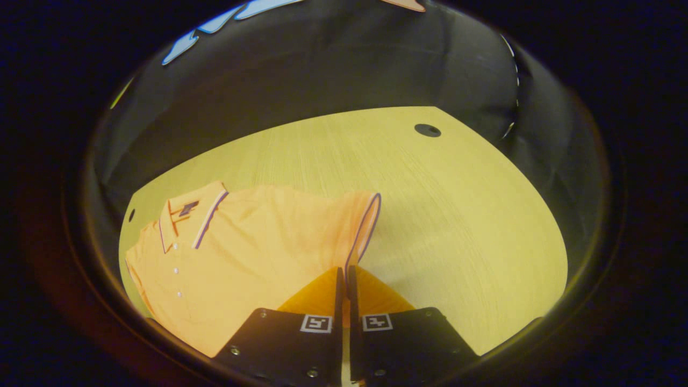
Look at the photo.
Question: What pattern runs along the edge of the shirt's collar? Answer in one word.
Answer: Stripes

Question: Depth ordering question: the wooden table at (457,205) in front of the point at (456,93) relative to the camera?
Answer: yep

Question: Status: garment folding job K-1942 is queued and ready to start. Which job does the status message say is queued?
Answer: Job K-1942

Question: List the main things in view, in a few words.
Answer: Orange shirt, table, gripper, dark fabric

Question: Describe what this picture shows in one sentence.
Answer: A wide-angle view shows a gripper with two fingers over a light wooden table, where an orange collared shirt with dark trim is laid out against a dark background.

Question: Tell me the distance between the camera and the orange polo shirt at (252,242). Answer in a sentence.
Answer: The image puts the orange polo shirt at (252,242) at a depth of 6.4 inches.

